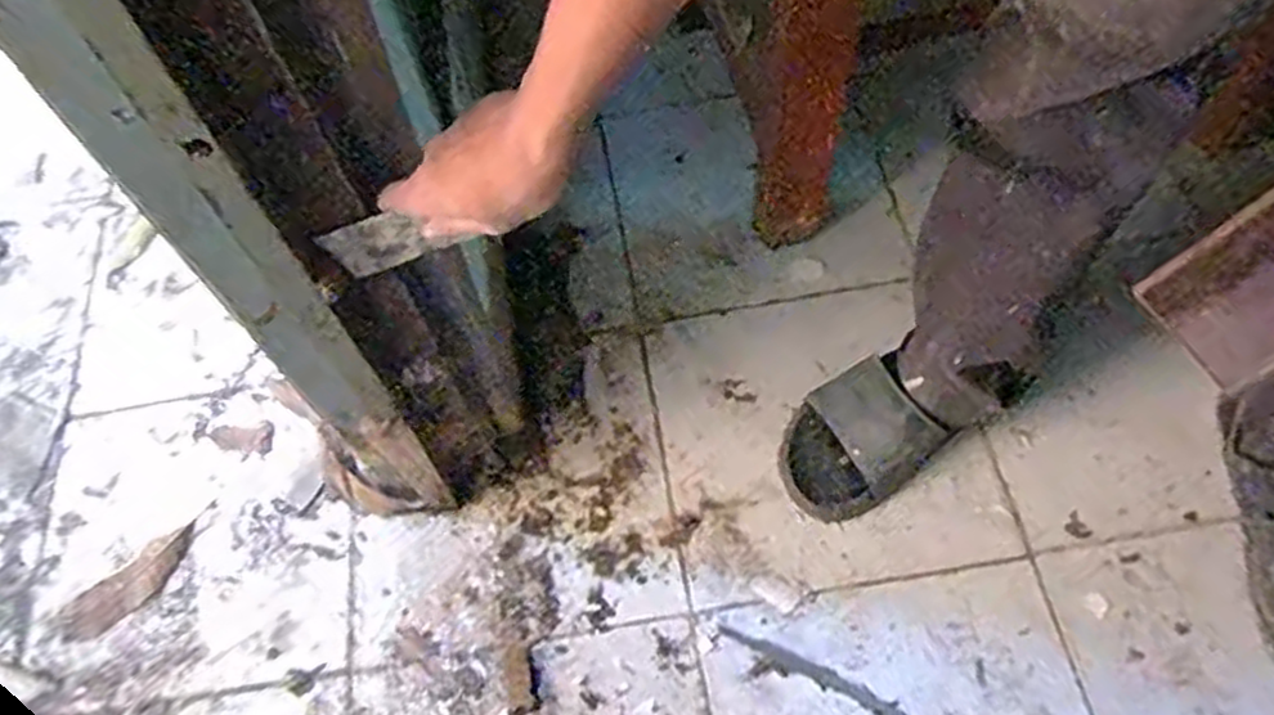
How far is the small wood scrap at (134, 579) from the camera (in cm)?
80.1
